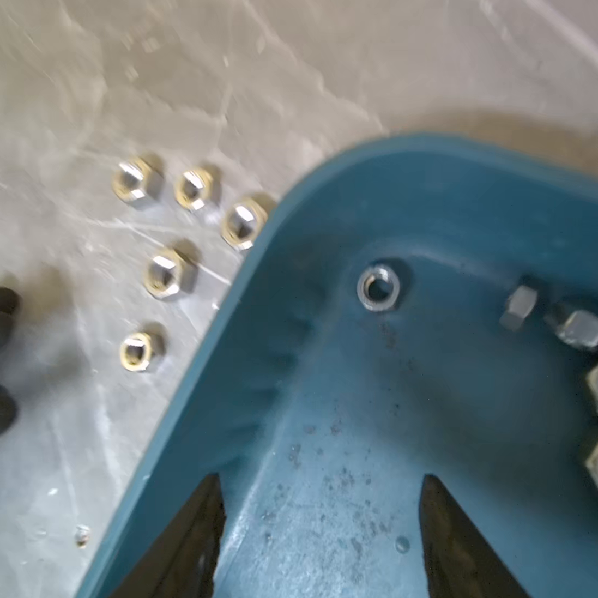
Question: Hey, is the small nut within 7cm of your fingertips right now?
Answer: nope

